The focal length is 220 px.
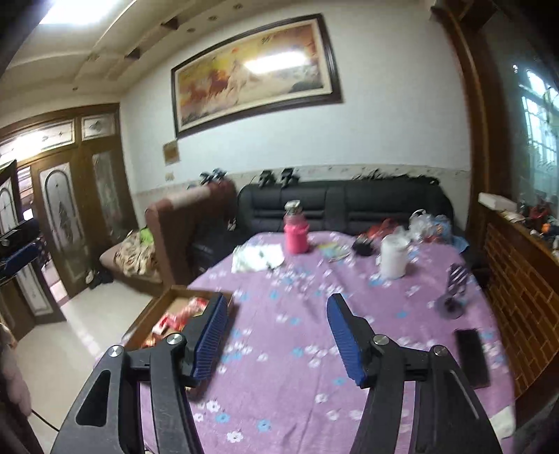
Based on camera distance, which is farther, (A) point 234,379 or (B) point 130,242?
(B) point 130,242

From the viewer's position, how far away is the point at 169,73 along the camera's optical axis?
1.872 meters

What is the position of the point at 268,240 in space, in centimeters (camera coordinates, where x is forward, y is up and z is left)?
(91.9, 0.1, 3.5)

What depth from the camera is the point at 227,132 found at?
196.2 cm

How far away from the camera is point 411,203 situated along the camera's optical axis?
1385 mm

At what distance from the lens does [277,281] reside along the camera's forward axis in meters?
0.636

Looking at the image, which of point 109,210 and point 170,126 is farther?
point 109,210

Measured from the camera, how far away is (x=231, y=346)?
418 mm

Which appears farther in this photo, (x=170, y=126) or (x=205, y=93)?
(x=170, y=126)

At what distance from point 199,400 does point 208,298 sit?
0.303 meters

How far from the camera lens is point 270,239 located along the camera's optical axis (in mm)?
926

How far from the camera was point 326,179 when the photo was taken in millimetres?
1805

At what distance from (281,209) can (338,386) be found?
1.561 meters

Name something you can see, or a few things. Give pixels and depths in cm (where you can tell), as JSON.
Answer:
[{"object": "small stand", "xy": [454, 290], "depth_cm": 36.0}, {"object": "tray", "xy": [154, 311], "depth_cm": 48.1}, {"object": "black phone", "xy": [472, 356]}]

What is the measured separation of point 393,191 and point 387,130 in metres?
0.536

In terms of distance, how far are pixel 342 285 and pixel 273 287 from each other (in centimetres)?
19.9

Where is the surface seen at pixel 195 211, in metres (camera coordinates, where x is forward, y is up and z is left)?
(1.657, 0.239, 0.659)

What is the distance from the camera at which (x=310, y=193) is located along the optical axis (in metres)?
1.682
